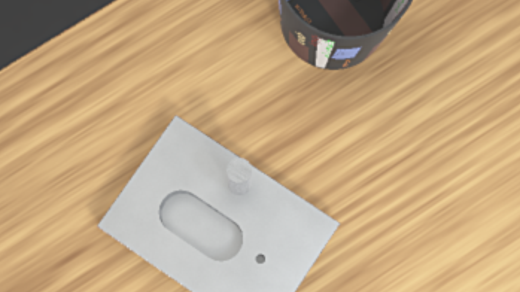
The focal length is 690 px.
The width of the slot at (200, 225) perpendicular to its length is 2.9 centimeters.
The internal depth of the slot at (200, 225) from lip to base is 1.4 centimeters.
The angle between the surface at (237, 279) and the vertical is 90 deg.
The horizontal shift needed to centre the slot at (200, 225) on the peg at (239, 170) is 3.8 centimeters.
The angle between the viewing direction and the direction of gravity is 13 deg.
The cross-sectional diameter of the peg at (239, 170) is 1.5 centimeters.
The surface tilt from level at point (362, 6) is 0 deg.
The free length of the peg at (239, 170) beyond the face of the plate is 5.1 centimeters.
